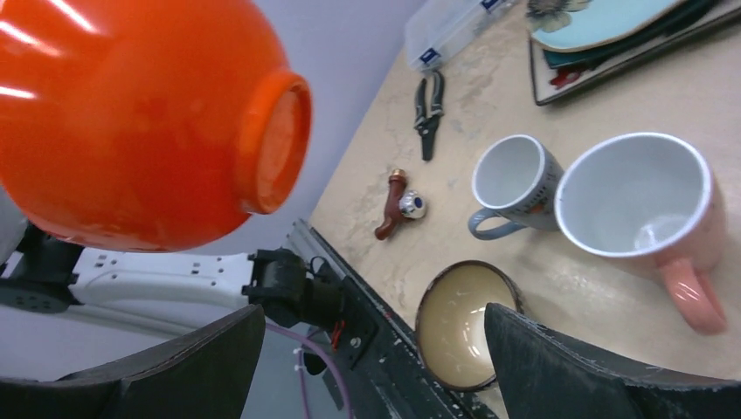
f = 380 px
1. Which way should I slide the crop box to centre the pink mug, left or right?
right
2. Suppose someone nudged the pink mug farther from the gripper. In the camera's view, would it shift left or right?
right
